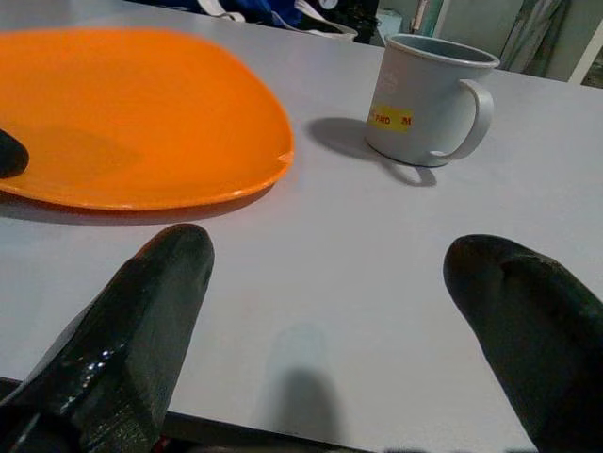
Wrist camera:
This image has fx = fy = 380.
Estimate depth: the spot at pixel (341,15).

approximately 89.9cm

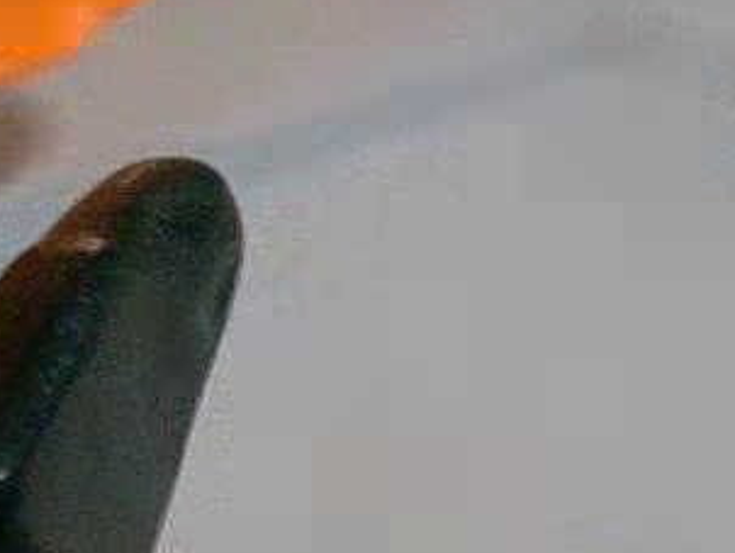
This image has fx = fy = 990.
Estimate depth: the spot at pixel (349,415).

approximately 20.2cm

